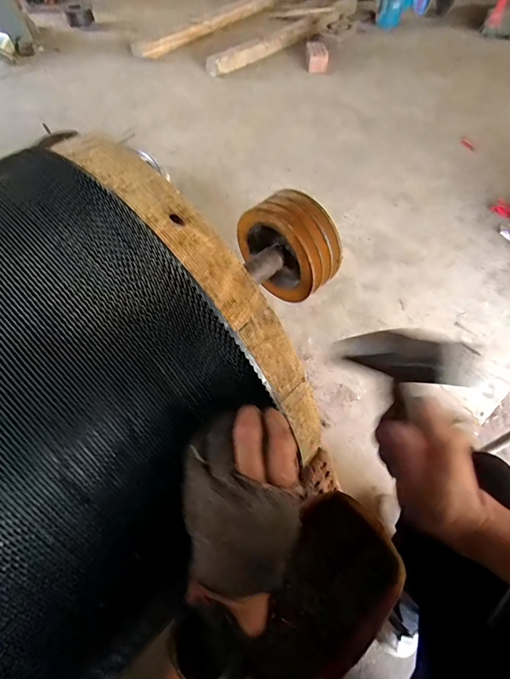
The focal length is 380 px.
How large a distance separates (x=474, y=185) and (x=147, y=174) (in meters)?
1.64

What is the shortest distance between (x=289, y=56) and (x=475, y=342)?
204.1cm

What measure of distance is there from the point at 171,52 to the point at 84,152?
2.42 metres

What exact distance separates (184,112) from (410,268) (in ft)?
4.47

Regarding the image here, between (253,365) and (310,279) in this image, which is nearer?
(253,365)

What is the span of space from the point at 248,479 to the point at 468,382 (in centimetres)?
97.7

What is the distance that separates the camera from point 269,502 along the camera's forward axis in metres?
0.26

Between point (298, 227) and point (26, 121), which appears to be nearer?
point (298, 227)

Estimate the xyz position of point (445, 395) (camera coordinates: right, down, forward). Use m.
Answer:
(0.499, 0.146, 1.000)

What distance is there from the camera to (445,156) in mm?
1584

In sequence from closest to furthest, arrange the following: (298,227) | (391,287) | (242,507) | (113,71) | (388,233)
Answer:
(242,507) < (298,227) < (391,287) < (388,233) < (113,71)

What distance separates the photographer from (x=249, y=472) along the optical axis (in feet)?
0.85

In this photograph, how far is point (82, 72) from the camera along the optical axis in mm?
2169

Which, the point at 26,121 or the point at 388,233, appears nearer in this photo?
the point at 388,233

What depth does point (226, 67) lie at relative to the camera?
2126 millimetres

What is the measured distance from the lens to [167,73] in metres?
2.09

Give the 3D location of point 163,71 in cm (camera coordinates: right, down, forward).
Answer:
(-50.3, -147.3, 210.4)

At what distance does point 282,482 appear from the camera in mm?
261

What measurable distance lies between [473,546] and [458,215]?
138.5 cm

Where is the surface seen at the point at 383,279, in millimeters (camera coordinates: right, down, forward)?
(408, -191, 1216)

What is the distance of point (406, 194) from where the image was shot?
1440mm

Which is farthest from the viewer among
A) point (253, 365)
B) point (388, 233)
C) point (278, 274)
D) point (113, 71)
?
point (113, 71)

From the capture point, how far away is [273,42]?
2241 mm
